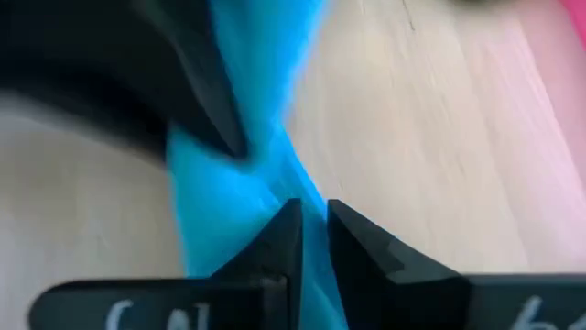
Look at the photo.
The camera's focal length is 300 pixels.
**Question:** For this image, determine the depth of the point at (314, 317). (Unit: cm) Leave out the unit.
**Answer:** 11

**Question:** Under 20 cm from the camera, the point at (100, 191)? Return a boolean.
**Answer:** true

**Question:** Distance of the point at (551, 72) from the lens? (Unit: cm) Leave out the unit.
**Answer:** 17

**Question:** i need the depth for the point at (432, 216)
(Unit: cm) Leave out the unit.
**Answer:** 14

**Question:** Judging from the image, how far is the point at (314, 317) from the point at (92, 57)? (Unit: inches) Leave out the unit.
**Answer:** 4

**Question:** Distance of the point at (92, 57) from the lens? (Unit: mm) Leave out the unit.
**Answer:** 79

